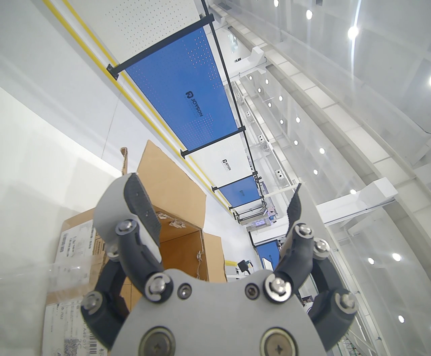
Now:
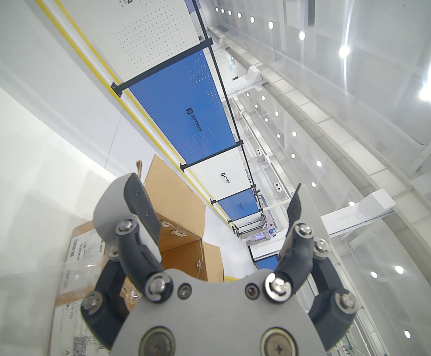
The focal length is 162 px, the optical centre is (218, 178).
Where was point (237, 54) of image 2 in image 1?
[240, 33]
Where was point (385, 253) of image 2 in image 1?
[384, 240]
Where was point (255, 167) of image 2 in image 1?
[257, 154]
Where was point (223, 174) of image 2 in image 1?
[224, 161]
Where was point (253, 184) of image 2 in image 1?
[254, 172]
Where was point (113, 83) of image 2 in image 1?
[109, 65]
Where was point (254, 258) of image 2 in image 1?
[254, 243]
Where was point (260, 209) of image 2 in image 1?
[261, 196]
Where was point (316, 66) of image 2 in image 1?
[322, 48]
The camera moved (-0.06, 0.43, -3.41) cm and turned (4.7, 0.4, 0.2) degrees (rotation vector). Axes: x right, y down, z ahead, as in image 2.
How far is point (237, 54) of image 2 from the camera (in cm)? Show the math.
Same point in image 1: (240, 33)
Lens distortion: too large to triangulate
Depth by eye ~ 907.2 cm
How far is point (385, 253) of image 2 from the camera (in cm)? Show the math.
Same point in image 1: (384, 240)
Lens distortion: too large to triangulate
Depth by eye ~ 498.2 cm
